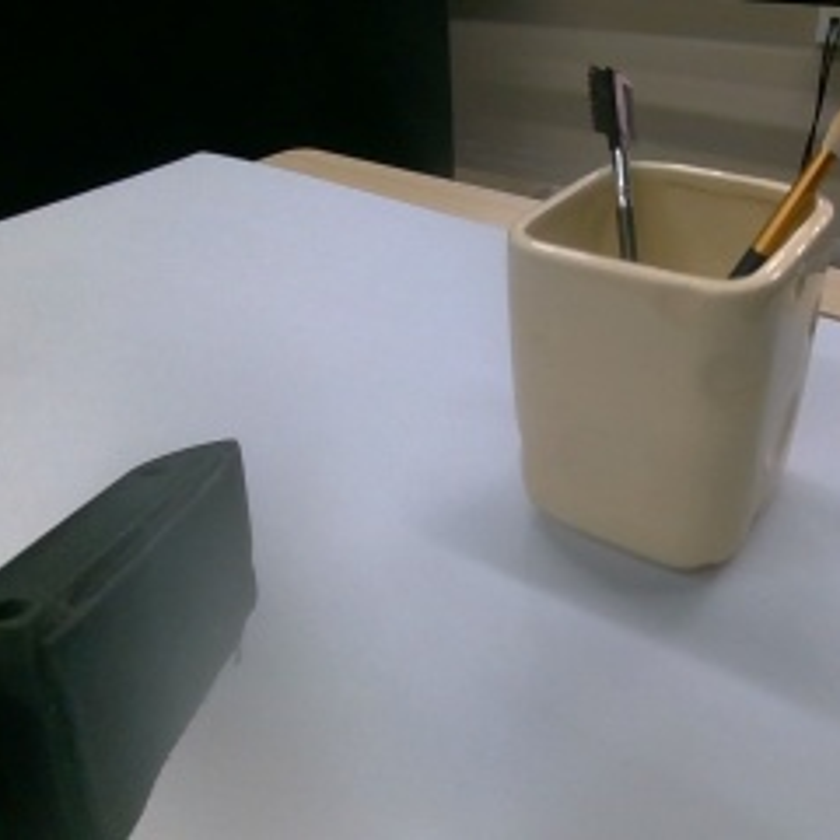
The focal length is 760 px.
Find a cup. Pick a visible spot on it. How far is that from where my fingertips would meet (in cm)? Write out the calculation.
Where the fingertips would meet: at (594, 462), depth ≈ 11.2 cm
Cup: at (663, 348), depth ≈ 20.7 cm
Forward = object depth - fingertip depth = 20.7 - 11.2 = 9.5 cm
Right of the fingertips ≈ 2.6 cm
Down from the fingertips ≈ -2.5 cm
Distance = sqrt(forward^2 + right^2 + down^2) = sqrt(9.5^2 + 2.6^2 + (-2.5)^2) = 10.2 cm
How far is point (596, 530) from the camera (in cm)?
26.6
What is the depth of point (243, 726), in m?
0.22
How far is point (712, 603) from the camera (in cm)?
25.1
